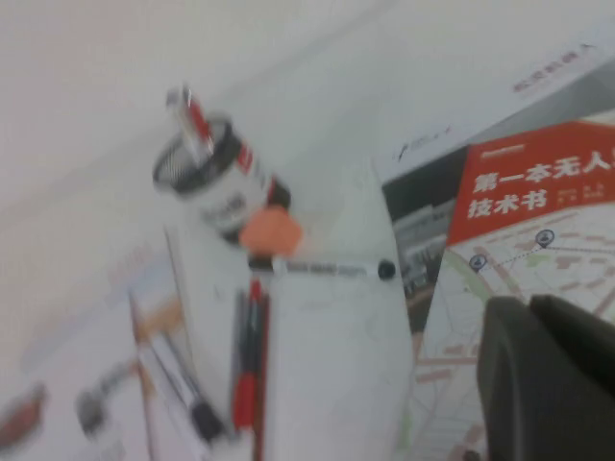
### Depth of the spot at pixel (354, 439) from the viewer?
about 35.4 centimeters

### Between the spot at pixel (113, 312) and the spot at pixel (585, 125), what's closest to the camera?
the spot at pixel (585, 125)

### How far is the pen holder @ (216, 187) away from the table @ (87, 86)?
about 41.5 centimeters

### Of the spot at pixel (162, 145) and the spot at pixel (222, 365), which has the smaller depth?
the spot at pixel (222, 365)

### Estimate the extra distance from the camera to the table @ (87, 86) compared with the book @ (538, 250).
about 47.9 centimeters

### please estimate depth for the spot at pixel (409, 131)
about 52.6 centimeters

